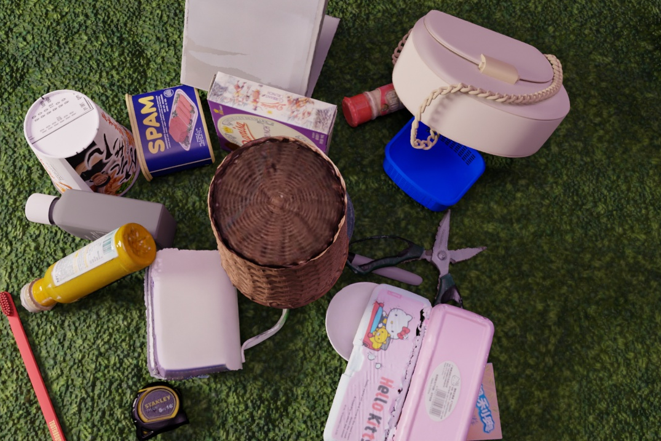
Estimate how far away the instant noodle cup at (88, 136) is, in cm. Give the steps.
Endpoints: (26, 141), (134, 141)
True size ≈ 13.4 cm
Size in pixels = 134 - 26 = 108 px
Focal length ≈ 560 px
Depth = focal length * true size / size in pixels = 560 * 13.4 / 108 = 69.5 cm
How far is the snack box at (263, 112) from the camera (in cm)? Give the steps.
Endpoints: (207, 100), (331, 135)
True size ≈ 16.1 cm
Size in pixels = sqrt((331 - 207)^2 + (135 - 100)^2) = 129 px
Depth = focal length * true size / size in pixels = 560 * 16.1 / 129 = 69.9 cm
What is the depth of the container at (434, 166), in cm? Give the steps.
Endpoints: (395, 134), (465, 193)
True size ≈ 11.9 cm
Size in pixels = sqrt((465 - 395)^2 + (193 - 134)^2) = 92 px
Depth = focal length * true size / size in pixels = 560 * 11.9 / 92 = 72.4 cm
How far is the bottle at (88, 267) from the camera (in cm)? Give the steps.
Endpoints: (21, 302), (152, 237)
True size ≈ 17.1 cm
Size in pixels = sqrt((152 - 21)^2 + (302 - 237)^2) = 146 px
Depth = focal length * true size / size in pixels = 560 * 17.1 / 146 = 65.6 cm
